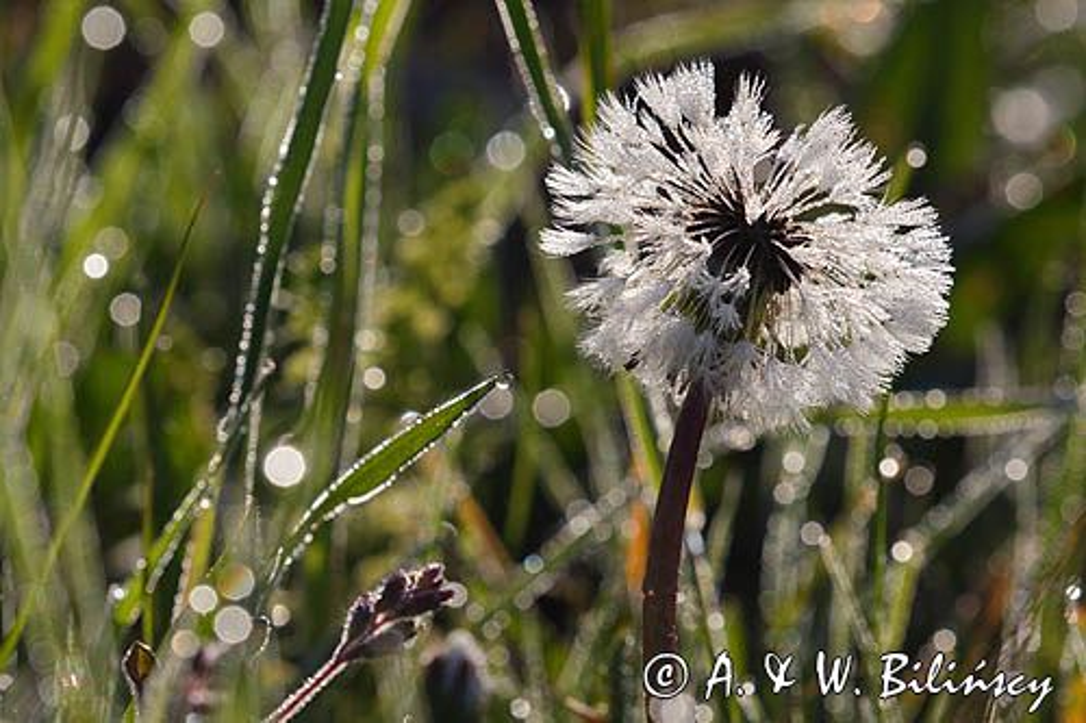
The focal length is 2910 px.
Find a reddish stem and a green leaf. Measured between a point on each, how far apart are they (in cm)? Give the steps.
Reddish stem: at (672, 528), depth ≈ 26.6 cm
Green leaf: at (379, 470), depth ≈ 27.8 cm
Gap across the image ≈ 2.8 cm
Depth gap = 27.8 - 26.6 = 1.2 cm
Straight-line distance = √(gap across the image² + depth gap²) = √(2.8² + 1.2²) = 3.0 cm
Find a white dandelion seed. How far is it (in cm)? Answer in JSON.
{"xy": [746, 250], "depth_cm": 26.5}
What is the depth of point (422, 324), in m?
0.412
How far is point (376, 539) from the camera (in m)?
0.387
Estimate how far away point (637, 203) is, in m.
0.268
